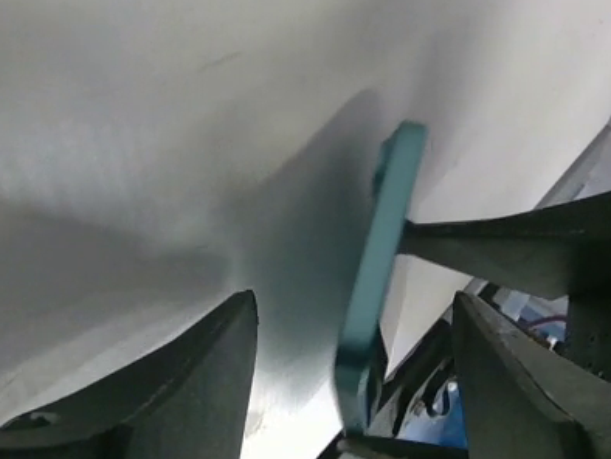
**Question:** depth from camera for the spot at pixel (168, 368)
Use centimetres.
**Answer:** 9.6 centimetres

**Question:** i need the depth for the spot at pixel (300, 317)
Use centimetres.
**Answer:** 20.3 centimetres

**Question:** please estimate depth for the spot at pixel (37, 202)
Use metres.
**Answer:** 0.094 metres

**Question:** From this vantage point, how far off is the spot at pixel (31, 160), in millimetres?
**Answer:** 89 millimetres

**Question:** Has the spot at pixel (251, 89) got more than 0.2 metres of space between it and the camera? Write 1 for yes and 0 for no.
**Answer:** 0

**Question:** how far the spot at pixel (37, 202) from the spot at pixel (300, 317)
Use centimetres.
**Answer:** 12.0 centimetres

